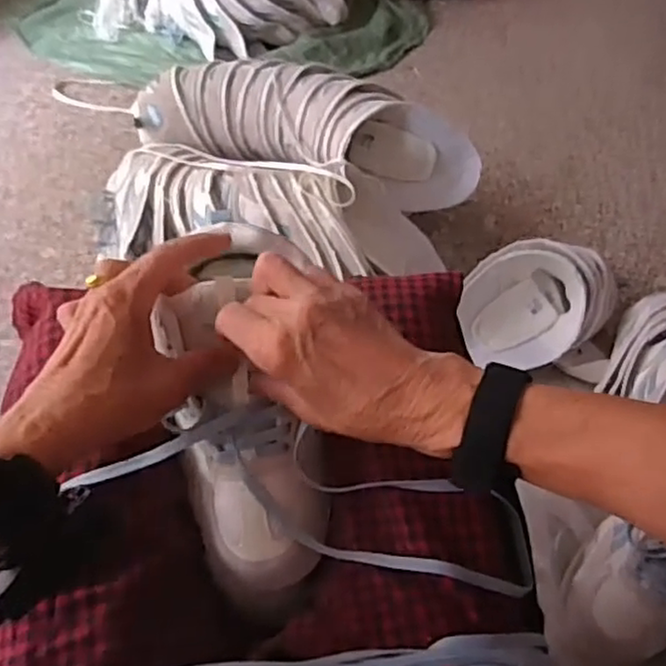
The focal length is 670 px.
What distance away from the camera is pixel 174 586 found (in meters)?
0.437

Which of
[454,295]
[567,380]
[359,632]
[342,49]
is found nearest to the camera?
[359,632]

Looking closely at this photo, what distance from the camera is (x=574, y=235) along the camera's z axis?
3.694ft

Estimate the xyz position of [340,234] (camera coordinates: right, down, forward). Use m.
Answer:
(0.011, -0.124, 0.852)

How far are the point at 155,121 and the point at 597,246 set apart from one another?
28.44 inches

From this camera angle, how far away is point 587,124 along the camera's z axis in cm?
129.9

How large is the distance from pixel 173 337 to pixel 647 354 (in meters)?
0.623

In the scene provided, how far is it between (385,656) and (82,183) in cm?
112.6

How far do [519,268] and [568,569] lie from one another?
0.406 m

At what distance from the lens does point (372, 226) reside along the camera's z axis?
3.136 feet

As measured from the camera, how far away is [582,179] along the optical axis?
121.2 cm

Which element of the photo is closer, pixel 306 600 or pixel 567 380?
pixel 306 600

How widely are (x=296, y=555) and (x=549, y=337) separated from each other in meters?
0.597

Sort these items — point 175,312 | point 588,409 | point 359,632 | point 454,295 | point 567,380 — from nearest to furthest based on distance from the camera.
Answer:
1. point 588,409
2. point 359,632
3. point 175,312
4. point 454,295
5. point 567,380

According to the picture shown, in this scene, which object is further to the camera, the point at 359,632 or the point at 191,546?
the point at 191,546

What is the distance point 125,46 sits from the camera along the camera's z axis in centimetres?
153.5

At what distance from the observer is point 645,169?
3.983 feet

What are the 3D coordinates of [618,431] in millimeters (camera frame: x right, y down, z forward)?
(138, 48, 311)

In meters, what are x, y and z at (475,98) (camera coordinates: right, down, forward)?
(0.302, -0.494, 1.392)

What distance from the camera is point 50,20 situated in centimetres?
161.0

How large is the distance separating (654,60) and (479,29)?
40.6 centimetres

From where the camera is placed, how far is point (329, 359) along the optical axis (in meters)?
0.361

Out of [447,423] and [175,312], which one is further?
[175,312]
